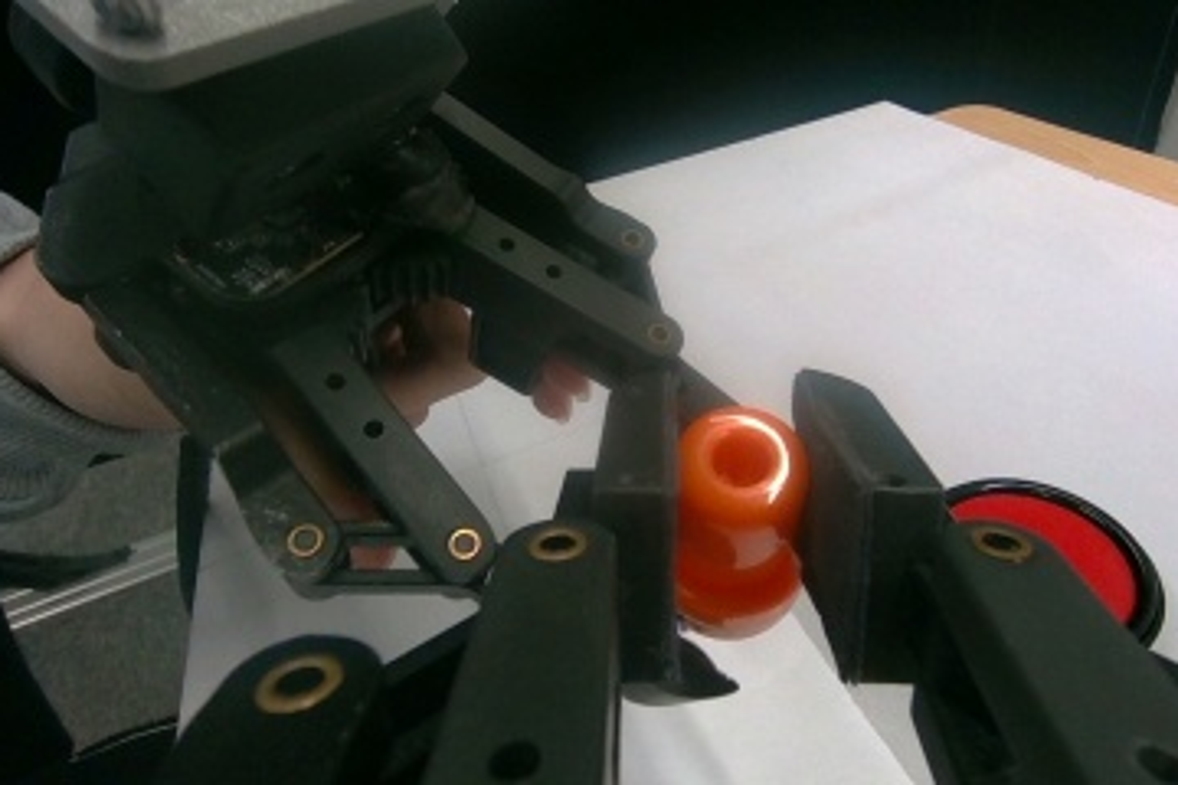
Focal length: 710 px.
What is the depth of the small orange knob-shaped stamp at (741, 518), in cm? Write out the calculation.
Real span: about 3.1 cm
Opposite edges: (736, 637), (747, 411)
Span in pixels = sqrt((747 - 736)^2 + (637 - 411)^2) = 226 px
Distance from the camera = focal length * real span / span in pixels = 710 * 3.1 / 226 = 9.7 cm
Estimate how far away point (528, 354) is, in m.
0.148
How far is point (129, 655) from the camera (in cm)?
101.6
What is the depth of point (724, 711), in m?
0.195
